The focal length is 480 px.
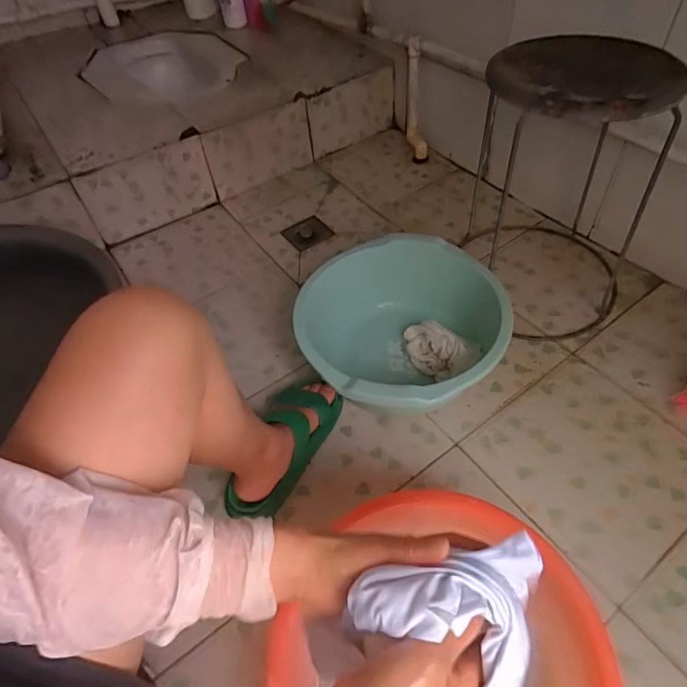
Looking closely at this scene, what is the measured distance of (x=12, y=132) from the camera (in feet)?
4.247

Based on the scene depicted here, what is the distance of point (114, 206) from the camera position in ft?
3.793

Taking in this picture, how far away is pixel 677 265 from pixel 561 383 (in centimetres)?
35.1

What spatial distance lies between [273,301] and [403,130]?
80.9 cm

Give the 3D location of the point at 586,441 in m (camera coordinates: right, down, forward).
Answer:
(0.400, 0.160, 0.788)

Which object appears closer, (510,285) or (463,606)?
(463,606)

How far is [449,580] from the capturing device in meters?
0.315

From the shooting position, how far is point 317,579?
36.8 centimetres

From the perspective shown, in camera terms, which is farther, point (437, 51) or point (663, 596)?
point (437, 51)

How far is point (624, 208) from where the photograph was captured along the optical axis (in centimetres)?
100.6

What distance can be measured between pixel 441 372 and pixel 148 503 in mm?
595

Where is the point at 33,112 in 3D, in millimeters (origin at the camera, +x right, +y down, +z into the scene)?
(-814, -611, 1282)

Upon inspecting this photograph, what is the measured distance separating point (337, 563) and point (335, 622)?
64 millimetres

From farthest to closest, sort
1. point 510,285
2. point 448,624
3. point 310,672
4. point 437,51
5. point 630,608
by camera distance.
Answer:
point 437,51 → point 510,285 → point 630,608 → point 310,672 → point 448,624

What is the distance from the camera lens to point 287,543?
0.379 meters

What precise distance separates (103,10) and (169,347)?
1.772 metres

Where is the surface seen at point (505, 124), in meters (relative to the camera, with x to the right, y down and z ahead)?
(0.382, -0.516, 1.096)

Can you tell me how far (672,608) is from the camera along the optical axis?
0.634 m

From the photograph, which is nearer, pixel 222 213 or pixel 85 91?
pixel 222 213

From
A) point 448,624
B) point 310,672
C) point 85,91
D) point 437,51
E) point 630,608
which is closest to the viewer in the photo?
point 448,624

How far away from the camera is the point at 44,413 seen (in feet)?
1.216

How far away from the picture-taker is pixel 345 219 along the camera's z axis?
1240 millimetres

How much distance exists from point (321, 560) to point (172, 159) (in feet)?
3.499
